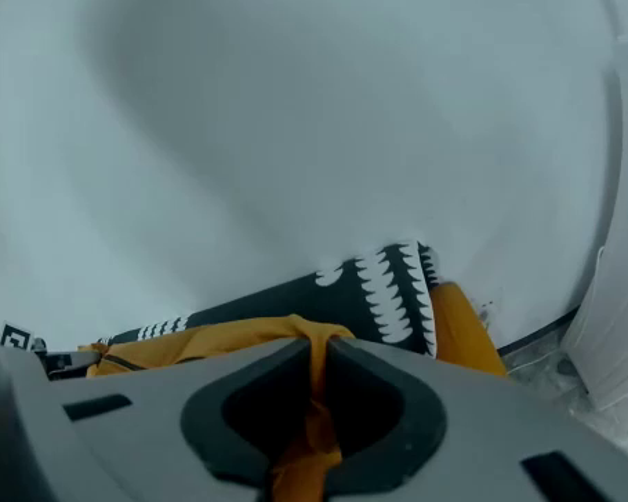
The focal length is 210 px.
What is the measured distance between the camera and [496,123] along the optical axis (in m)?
0.181

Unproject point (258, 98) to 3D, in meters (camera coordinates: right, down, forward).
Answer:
(-0.066, -0.177, 0.203)

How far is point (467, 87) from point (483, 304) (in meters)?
0.401

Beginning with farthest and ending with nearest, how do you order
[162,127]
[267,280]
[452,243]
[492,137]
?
[267,280]
[452,243]
[162,127]
[492,137]

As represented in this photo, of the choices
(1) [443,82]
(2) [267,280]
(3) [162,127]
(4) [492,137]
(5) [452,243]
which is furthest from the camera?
(2) [267,280]

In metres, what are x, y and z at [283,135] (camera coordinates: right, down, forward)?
(-0.037, -0.138, 0.227)

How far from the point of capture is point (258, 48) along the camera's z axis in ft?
0.551

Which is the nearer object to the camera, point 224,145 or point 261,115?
point 261,115

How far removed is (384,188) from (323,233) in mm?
107

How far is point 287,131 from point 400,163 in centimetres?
14.5

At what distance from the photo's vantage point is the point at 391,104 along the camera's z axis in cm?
19.3

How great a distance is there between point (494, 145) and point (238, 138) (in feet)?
1.100

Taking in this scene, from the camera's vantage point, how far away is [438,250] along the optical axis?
30.2cm

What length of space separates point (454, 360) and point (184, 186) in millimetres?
455

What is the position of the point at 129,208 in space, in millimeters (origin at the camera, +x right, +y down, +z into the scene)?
(-345, -71, 309)

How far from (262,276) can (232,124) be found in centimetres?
24.6

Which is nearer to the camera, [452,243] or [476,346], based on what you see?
[476,346]

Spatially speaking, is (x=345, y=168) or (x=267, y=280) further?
(x=267, y=280)

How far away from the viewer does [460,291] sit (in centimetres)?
31.2

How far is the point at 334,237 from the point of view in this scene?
0.999ft

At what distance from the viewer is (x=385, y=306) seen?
0.911ft

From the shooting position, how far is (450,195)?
0.247 metres

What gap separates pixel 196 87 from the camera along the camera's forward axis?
19.5cm
